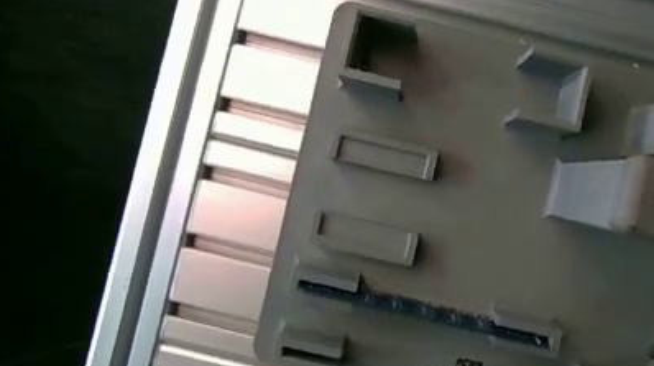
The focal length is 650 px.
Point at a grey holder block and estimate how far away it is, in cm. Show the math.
Location: (646, 197)
Edge pixels: (618, 232), (637, 157)
Size in pixels = sqrt((637 - 618)^2 + (232 - 157)^2) = 77 px
Real size ≈ 2.7 cm
Distance = focal length * real size / size in pixels = 650 * 2.7 / 77 = 22.8 cm
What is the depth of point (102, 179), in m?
1.193
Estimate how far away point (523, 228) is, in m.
0.365
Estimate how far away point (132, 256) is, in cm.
36.8
